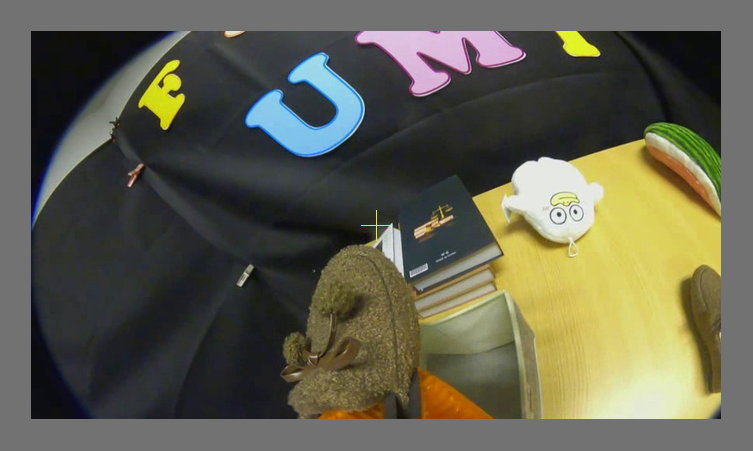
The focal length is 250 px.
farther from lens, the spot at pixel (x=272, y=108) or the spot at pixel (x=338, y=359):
The spot at pixel (x=272, y=108)
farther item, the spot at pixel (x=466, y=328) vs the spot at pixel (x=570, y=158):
The spot at pixel (x=570, y=158)
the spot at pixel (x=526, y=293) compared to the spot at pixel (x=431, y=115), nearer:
The spot at pixel (x=526, y=293)
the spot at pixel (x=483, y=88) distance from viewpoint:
0.539m
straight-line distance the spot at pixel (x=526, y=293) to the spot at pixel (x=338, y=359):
0.380m
